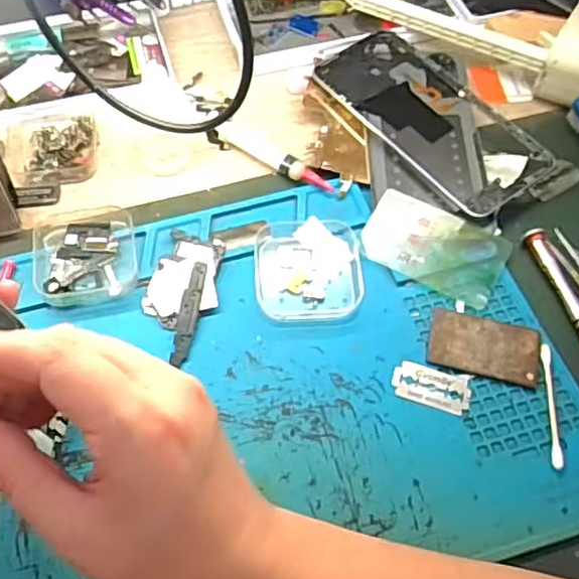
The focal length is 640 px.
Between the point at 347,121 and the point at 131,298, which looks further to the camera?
the point at 347,121

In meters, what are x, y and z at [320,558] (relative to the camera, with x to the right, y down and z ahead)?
(0.011, 0.102, 0.245)

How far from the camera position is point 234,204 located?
42.9 cm

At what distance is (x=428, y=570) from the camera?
0.257m

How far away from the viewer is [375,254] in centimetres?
40.8

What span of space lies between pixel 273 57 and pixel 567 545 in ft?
1.254

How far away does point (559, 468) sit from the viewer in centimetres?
34.7

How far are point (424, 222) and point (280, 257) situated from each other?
9.5 cm

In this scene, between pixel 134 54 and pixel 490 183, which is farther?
pixel 134 54

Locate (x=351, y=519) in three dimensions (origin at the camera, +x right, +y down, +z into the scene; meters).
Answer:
(0.031, 0.117, 0.331)

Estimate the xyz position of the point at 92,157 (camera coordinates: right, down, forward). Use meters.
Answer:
(-0.144, -0.096, 0.453)

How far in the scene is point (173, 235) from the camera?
407 mm

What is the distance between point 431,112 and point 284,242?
0.153 meters

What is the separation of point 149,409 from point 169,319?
174 mm

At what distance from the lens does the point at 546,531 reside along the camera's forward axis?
0.330 meters

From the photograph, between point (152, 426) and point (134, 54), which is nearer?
point (152, 426)

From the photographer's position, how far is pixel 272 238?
408 millimetres

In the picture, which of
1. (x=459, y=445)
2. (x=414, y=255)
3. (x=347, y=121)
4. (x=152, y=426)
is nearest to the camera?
(x=152, y=426)

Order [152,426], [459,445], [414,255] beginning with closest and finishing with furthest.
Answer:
1. [152,426]
2. [459,445]
3. [414,255]

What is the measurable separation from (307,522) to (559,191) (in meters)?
0.298

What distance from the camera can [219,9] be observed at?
1.743 ft

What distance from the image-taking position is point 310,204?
43.0 cm

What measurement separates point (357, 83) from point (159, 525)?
1.176ft
